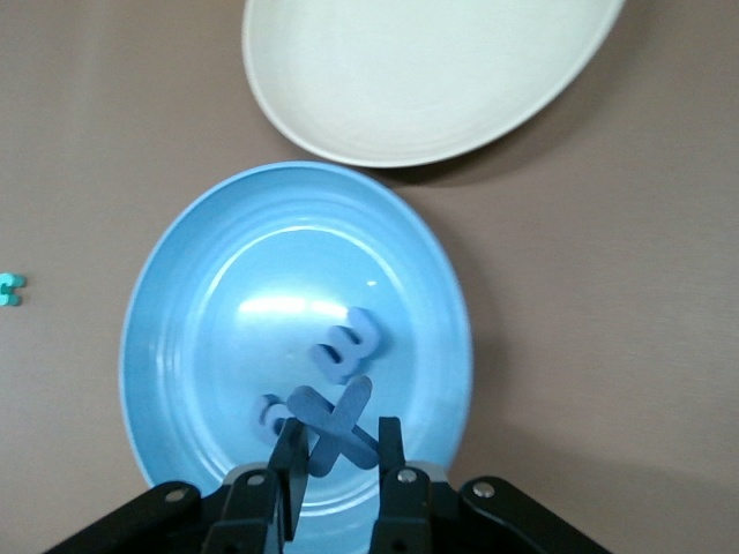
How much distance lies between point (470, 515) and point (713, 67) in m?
0.21

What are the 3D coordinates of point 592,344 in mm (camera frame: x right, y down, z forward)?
(96, 29, 193)

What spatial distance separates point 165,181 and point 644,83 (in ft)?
0.92

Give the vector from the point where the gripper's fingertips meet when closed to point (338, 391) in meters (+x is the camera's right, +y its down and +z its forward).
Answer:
(-0.006, -0.002, 0.064)

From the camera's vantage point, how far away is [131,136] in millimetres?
317

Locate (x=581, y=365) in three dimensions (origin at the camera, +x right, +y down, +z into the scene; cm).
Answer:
(9.1, 3.8, 19.3)

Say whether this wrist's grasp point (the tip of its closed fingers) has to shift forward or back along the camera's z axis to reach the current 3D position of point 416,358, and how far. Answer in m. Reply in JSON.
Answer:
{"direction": "forward", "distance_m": 0.051}

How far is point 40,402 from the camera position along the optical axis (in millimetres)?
311

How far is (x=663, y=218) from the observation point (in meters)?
0.19

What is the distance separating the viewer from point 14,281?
12.94 inches

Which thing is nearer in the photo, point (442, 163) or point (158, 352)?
point (442, 163)

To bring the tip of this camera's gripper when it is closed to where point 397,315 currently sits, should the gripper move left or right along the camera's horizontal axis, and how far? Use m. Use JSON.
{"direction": "right", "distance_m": 0.023}

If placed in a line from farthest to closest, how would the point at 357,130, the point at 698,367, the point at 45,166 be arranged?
the point at 45,166
the point at 357,130
the point at 698,367

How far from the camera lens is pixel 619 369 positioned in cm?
18.8

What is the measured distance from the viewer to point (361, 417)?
0.727ft

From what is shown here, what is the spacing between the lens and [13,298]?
329 mm

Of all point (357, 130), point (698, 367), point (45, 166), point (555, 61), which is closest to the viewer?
point (698, 367)

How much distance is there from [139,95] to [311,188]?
18.1cm

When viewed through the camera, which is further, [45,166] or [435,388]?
[45,166]

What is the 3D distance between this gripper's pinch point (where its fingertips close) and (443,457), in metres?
0.05

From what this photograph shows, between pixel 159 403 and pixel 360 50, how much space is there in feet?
0.76

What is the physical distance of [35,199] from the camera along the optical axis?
1.133 feet

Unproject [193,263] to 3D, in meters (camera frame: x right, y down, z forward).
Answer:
(-0.105, -0.009, 0.261)

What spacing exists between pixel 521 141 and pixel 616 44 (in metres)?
0.06

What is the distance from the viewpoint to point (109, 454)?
11.15 inches

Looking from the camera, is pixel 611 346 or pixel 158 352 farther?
pixel 158 352

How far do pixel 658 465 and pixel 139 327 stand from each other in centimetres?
26.6
